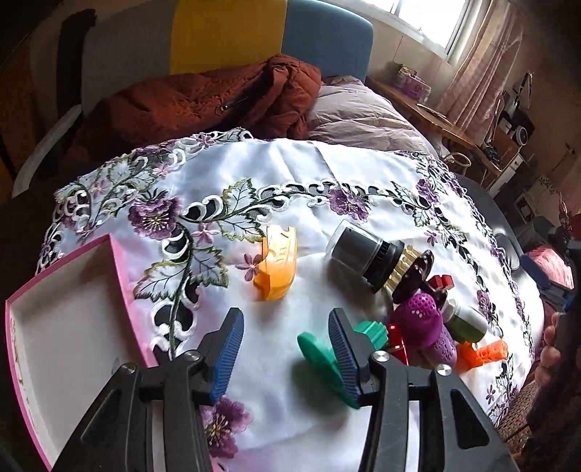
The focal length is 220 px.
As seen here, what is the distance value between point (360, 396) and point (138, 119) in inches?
22.58

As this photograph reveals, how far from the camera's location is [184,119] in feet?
1.223

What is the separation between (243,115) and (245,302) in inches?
17.86

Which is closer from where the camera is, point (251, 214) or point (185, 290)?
point (185, 290)

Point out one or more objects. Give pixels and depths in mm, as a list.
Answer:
- worktop [298,174]: 280 mm
- black jar [363,254]: 189 mm
- pink tray [120,276]: 136 mm

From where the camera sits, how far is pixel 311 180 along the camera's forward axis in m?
0.279

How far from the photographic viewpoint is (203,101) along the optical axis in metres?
0.411

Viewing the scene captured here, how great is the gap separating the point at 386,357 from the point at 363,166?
1.075ft

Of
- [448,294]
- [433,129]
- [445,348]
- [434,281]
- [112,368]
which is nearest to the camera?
[112,368]

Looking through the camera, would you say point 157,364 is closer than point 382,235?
Yes

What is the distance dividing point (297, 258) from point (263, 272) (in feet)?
0.167

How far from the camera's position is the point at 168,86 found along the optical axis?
0.426m

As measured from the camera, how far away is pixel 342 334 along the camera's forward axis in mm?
93

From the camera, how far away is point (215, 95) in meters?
0.414

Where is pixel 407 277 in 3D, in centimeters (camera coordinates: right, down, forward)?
(10.9, 2.1, 17.7)

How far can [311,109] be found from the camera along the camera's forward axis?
0.486 m

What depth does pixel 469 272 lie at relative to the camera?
26.7cm

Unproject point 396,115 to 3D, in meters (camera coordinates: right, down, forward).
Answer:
(0.309, -0.384, 0.477)
